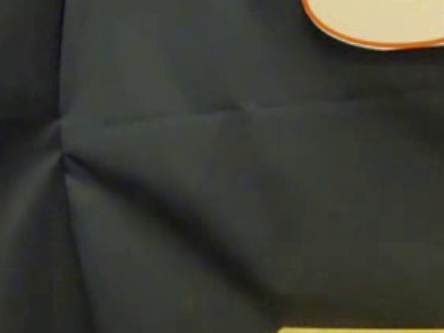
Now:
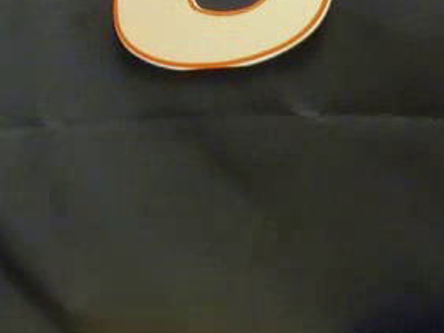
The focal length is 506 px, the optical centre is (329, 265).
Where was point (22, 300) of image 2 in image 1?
[225, 285]
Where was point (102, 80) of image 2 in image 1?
[295, 63]
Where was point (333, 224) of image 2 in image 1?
out of view
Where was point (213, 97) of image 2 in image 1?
[415, 76]
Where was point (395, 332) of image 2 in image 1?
out of view
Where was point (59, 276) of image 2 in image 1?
[266, 259]
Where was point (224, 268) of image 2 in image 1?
[443, 241]
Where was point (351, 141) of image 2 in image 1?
out of view
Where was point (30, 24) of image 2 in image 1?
[209, 10]
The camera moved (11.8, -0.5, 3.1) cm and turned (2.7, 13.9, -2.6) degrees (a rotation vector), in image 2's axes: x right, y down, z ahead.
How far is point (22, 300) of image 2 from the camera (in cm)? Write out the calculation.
Same point in image 1: (225, 285)
Lens distortion: too large to triangulate
Estimated depth: about 61.1 cm
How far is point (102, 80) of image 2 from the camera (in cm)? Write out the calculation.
Same point in image 1: (295, 63)
Lens distortion: too large to triangulate
Estimated depth: about 54.5 cm
